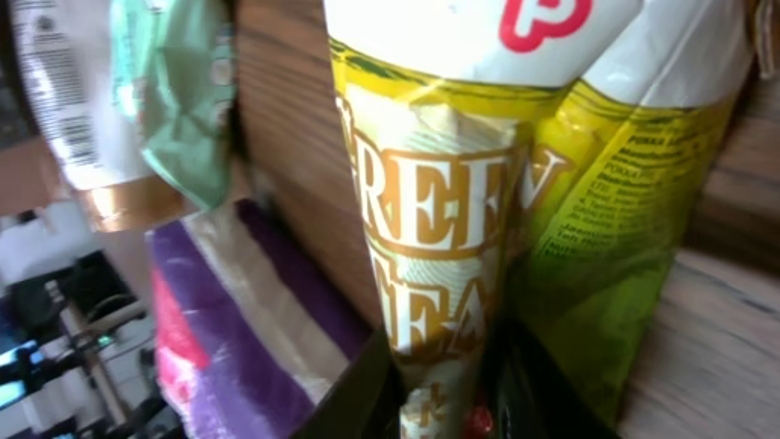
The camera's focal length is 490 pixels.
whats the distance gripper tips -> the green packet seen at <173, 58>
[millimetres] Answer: Around 157 mm, I'd say.
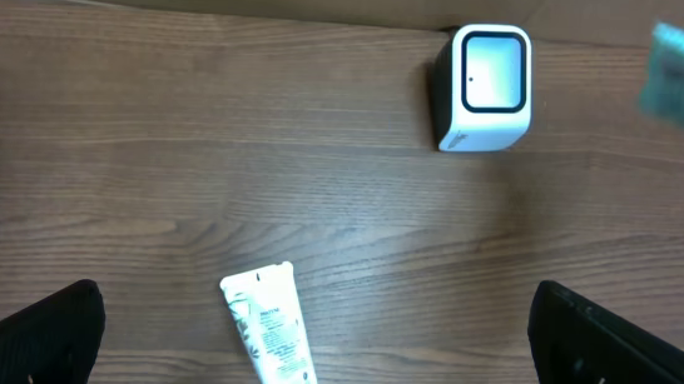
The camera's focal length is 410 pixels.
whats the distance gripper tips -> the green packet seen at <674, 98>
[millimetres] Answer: Around 340 mm, I'd say.
